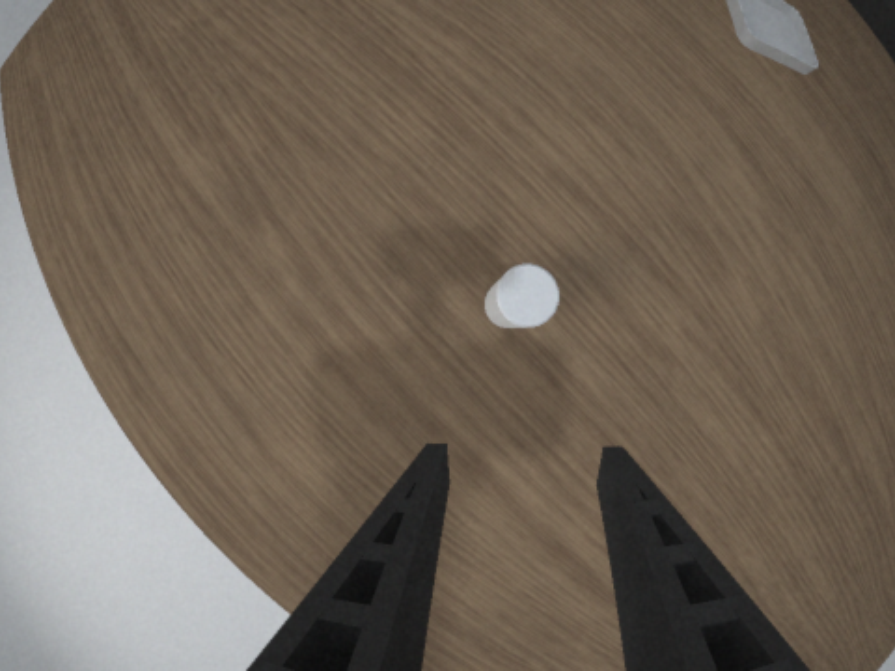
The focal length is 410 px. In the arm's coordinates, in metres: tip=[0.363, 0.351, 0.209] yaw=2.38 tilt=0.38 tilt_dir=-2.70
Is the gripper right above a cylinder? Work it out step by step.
Cylinder: pixel (523, 297)
Where the gripper would land: (475, 374)
Offset right in the image ≈ 0.018 m
Offset up in the image ≈ 0.045 m
Image right, in the arm's axes = (cos(yaw), sin(yaw)) = (cos(2.38), sin(2.38)) = (-0.724, 0.690)
Image up, in the arm's axes = (-sin(yaw), cos(yaw)) = (-0.690, -0.724)
Move = offset right * image right + offset up * image up = 0.018 * (-0.724, 0.690) + 0.045 * (-0.690, -0.724) = (-0.044, -0.020) m
New position = tip + move = (0.363, 0.351) + (-0.044, -0.020) = (0.319, 0.331) m
Length of the move = sqrt((-0.044)^2 + (-0.020)^2) = 0.048 m
Lined up (within 0.02 m)? 0.048 >= 0.02, so no
